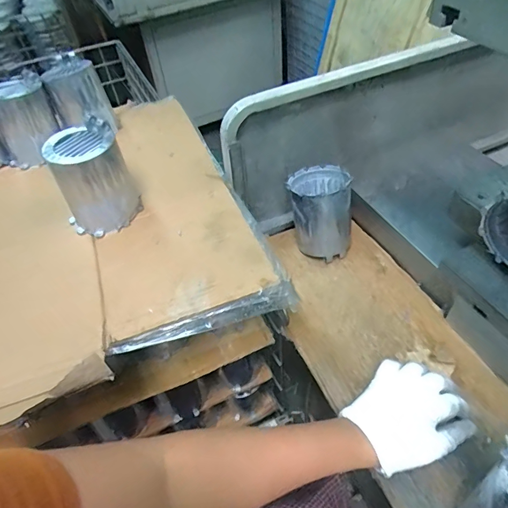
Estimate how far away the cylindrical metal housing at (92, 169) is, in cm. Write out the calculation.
Edge pixels: (70, 127), (115, 231)
True span: about 15.3 cm
Span in the image = sqrt((115 - 70)^2 + (231 - 127)^2) = 113 px
Focal length: about 400 px
Distance from the camera = focal length * true span / span in the image = 400 * 15.3 / 113 = 54.2 cm
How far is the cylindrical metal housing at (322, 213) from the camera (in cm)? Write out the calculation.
Edge pixels: (326, 165), (326, 261)
True span: about 15.4 cm
Span in the image = 261 - 165 = 96 px
Distance from the camera = focal length * true span / span in the image = 400 * 15.4 / 96 = 64.2 cm
